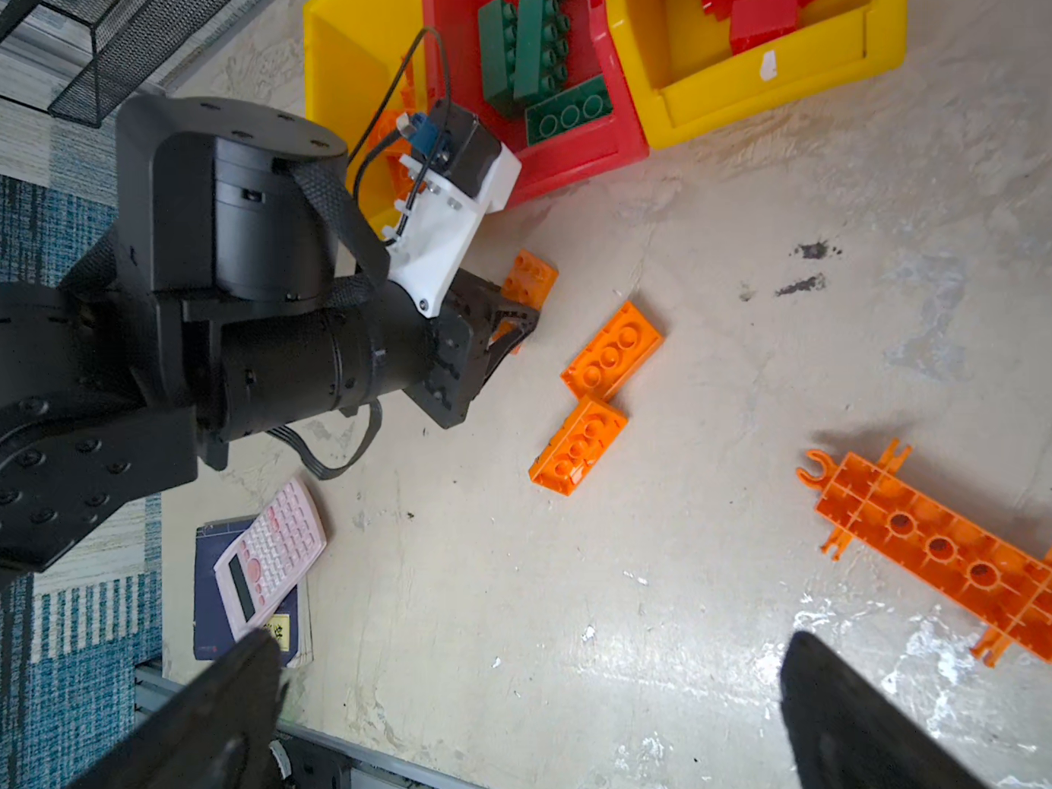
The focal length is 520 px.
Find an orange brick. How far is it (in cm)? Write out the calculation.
Location: (592, 429)
Opposite edges: (547, 487), (608, 406)
Span in the image = sqrt((608 - 547)^2 + (487 - 406)^2) = 101 px
Physical span: about 6.4 cm
Depth = focal length * physical span / span in the image = 520 * 6.4 / 101 = 33.0 cm
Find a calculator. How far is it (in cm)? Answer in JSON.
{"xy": [267, 559], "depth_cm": 48.0}
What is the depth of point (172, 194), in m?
0.16
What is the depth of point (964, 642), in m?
0.23
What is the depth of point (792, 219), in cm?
27.9
